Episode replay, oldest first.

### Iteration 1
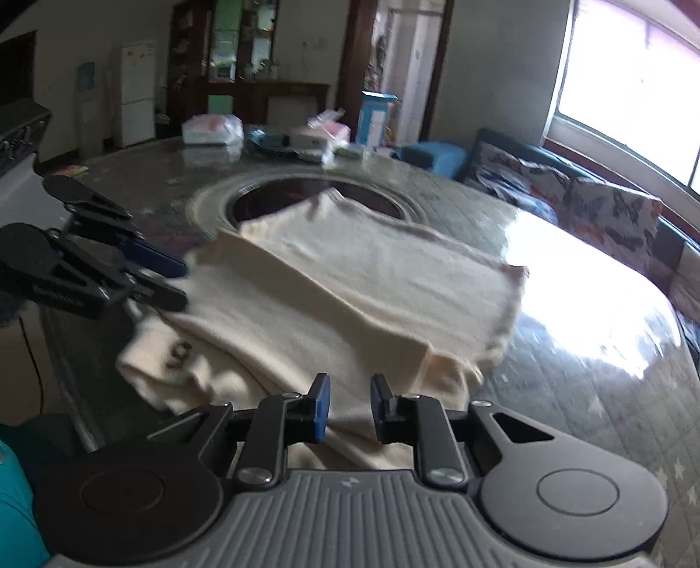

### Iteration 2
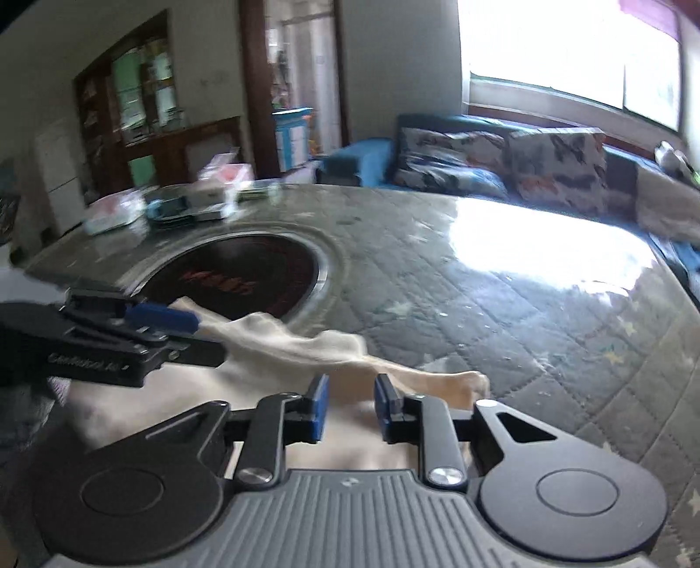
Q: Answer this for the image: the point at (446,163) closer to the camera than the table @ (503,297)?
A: Nope.
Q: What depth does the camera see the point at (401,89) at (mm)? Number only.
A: 1747
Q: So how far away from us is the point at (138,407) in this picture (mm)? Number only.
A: 187
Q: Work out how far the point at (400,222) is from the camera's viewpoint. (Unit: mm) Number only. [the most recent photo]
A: 438
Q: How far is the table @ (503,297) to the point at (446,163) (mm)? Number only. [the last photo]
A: 1570
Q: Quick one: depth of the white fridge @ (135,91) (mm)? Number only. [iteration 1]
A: 2710
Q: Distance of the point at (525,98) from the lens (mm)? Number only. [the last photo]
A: 1877
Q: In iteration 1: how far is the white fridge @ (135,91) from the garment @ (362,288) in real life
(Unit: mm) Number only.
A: 4474
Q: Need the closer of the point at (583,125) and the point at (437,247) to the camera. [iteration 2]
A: point at (437,247)
